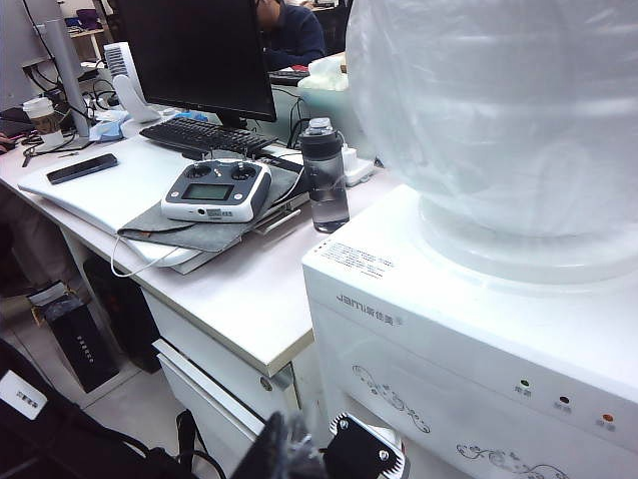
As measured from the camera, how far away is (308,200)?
0.95m

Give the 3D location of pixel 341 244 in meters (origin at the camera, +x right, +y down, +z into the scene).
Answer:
(0.020, 0.004, 0.418)

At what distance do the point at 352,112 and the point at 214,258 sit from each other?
50.7 centimetres

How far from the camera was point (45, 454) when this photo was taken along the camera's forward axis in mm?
247

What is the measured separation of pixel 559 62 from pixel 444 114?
0.217 feet

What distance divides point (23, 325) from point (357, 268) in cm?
200.6

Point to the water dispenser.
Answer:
(480, 341)

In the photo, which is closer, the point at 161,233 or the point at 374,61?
the point at 374,61

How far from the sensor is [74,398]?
1.53 meters

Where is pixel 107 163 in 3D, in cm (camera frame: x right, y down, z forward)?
(-53.5, -19.2, 116.7)

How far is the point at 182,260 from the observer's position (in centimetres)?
74.7

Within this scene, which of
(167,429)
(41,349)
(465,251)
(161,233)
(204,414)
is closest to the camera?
(465,251)

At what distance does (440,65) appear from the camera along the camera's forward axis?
26.5cm

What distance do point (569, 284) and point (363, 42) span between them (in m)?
0.23

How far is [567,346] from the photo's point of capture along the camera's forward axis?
0.28 m

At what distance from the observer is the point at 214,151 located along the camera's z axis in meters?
1.02

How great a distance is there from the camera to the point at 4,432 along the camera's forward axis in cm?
23.5

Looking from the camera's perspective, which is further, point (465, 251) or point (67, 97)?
point (67, 97)
